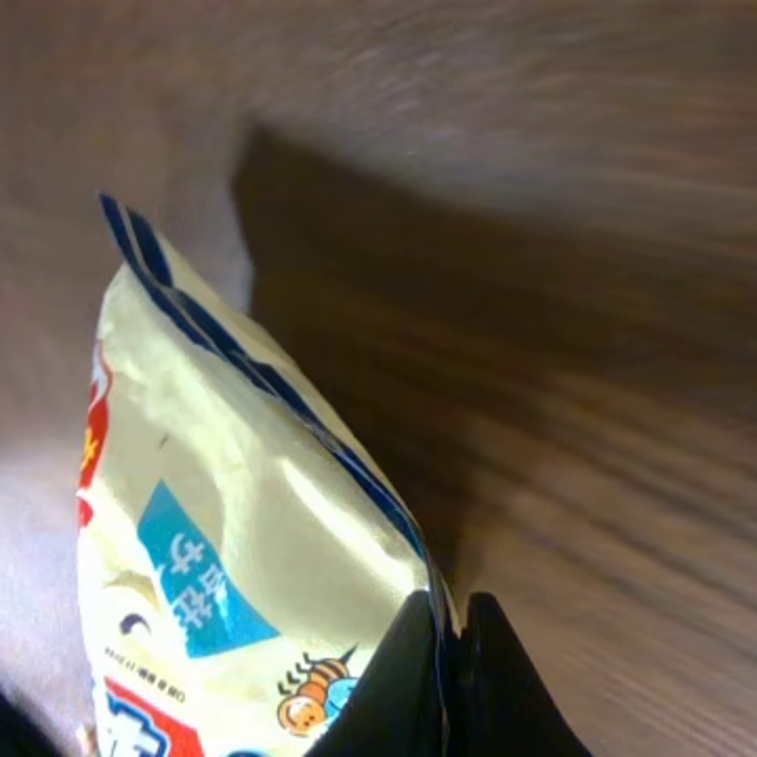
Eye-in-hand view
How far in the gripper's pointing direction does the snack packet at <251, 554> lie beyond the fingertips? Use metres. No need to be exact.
0.01
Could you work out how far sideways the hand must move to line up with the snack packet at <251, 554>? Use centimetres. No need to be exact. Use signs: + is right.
-3
